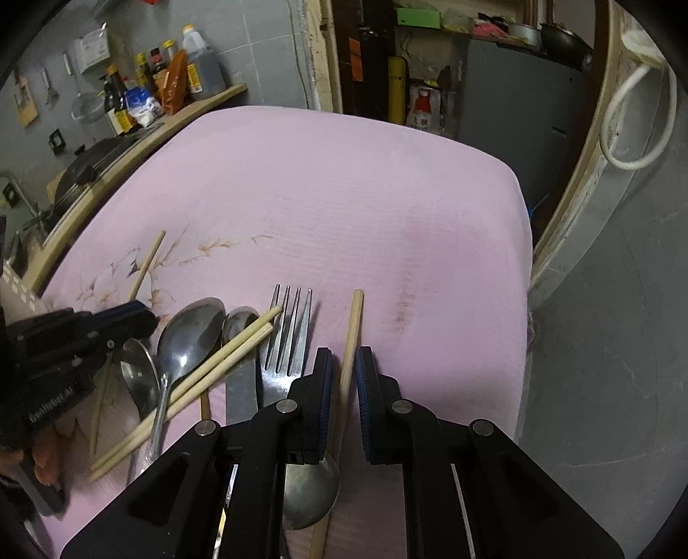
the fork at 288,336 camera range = 129 millimetres
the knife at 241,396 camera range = 112 millimetres
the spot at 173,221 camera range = 194 millimetres
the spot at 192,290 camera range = 154 millimetres
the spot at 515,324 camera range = 124 millimetres
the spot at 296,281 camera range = 148 millimetres
